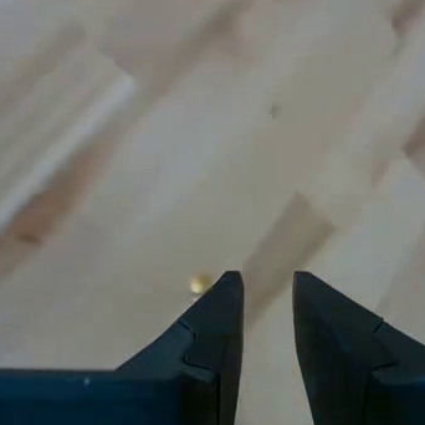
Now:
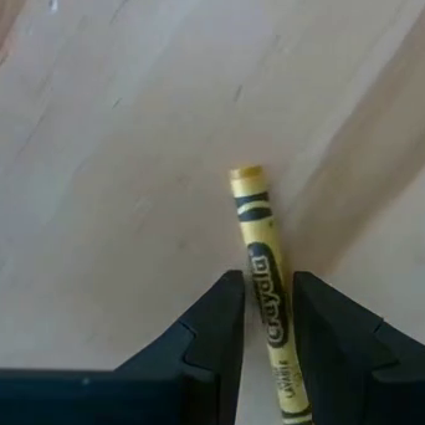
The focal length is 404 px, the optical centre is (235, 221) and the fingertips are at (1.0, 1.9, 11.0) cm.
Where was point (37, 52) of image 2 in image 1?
[92, 210]
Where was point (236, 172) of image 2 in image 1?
[195, 279]
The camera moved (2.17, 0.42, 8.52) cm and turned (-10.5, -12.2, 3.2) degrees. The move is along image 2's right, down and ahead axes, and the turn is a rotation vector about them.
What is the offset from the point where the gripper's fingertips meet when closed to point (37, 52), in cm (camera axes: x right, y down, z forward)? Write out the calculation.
Match in image 1: (92, 210)
Lens distortion: small
Corrected for the turn = (92, 210) rotated by (10.5, 12.2, -3.2) degrees = (179, 142)
Shift in x = 179 - 37 = 142 px
Pixels from centre = 179 - 235 = -56 px
Depth = (focal length * move right - pixels from centre * move ahead) / shift = (404 * 2.17 - (-56) * 8.52) / 142 = (876.68 - (-477.12)) / 142 = 1353.8 / 142 = 9.5 cm
Right of the camera = (x - centre x) * depth / focal length = (37 - 235) * 9.5 / 404 = -4.7 cm
Down from the camera = (y - centre y) * depth / focal length = (52 - 221) * 9.5 / 404 = -4.0 cm
From the fingertips = (right, down, depth) - fingertips = (-4.7, -4.0, 9.5) - (1.0, 1.9, 11.0) = (-5.7, -5.9, -1.5) cm
Is that point where the fingertips would close? no
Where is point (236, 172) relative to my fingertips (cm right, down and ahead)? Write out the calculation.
Match in image 1: (195, 279)
Lens distortion: small
Corrected for the turn = (195, 279) rotated by (10.5, 12.2, -3.2) degrees = (283, 204)
Shift in x = 283 - 236 = 47 px
Pixels from centre = 283 - 235 = 48 px
Depth = (focal length * move right - pixels from centre * move ahead) / shift = (404 * 2.17 - 48 * 8.52) / 47 = (876.68 - 408.96) / 47 = 467.72 / 47 = 10.0 cm
Right of the camera = (x - centre x) * depth / focal length = (236 - 235) * 10.0 / 404 = 0.0 cm
Down from the camera = (y - centre y) * depth / focal length = (172 - 221) * 10.0 / 404 = -1.2 cm
From the fingertips = (right, down, depth) - fingertips = (0.0, -1.2, 10.0) - (1.0, 1.9, 11.0) = (-1.0, -3.1, -1.0) cm
Is that point where the fingertips would close? no
